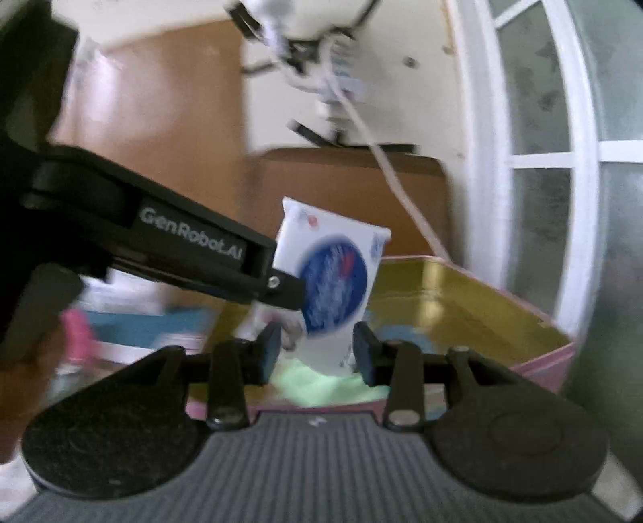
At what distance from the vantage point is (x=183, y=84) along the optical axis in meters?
0.431

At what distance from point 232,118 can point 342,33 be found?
235 mm

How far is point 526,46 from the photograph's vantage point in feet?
0.904

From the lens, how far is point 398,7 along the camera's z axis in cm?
39.6

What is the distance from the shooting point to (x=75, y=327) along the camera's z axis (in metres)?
0.283

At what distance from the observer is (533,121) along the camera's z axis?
31.9cm

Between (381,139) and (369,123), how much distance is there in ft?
0.114

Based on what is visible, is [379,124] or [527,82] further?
[379,124]

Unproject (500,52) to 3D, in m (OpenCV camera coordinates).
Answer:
(0.315, -0.349, 0.342)

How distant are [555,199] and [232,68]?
1.771 feet

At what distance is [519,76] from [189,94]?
554 mm

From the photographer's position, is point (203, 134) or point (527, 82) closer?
point (527, 82)

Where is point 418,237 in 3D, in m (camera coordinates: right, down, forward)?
(0.167, -0.035, 0.461)

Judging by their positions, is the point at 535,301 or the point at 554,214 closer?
the point at 554,214

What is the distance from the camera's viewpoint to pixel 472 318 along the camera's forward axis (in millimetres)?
321

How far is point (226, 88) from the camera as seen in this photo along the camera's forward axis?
17.19 inches

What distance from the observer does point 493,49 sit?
13.91 inches
